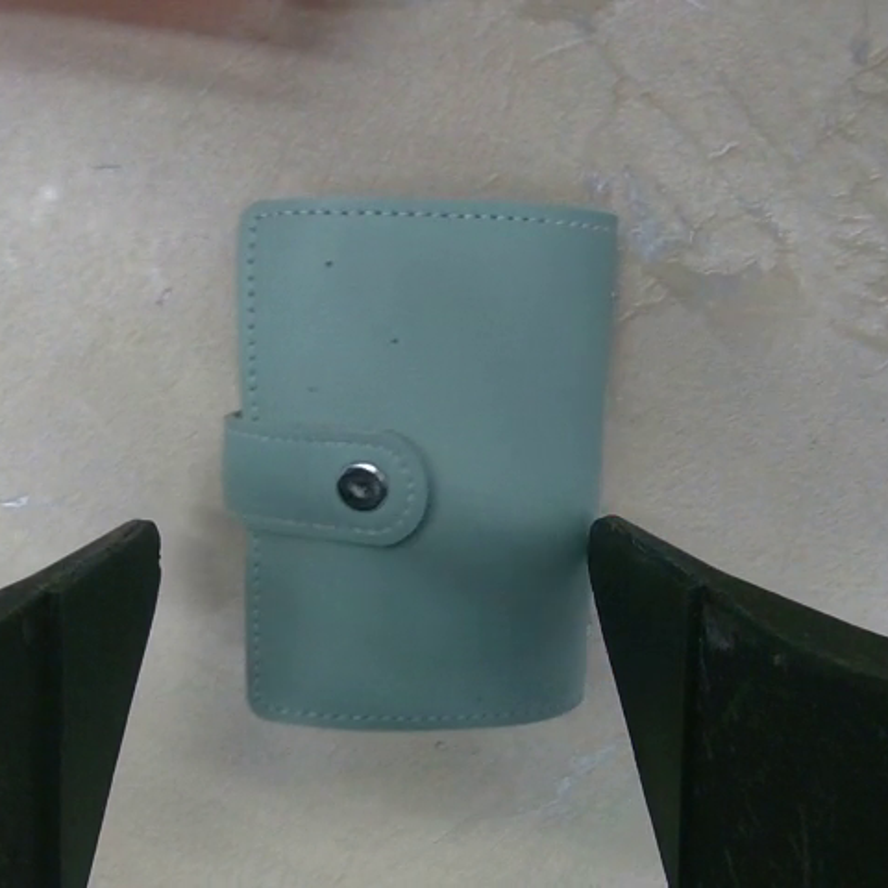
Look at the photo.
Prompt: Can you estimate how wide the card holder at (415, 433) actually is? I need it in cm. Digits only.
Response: 7.8

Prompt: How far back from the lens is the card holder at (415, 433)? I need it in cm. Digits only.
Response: 13.8

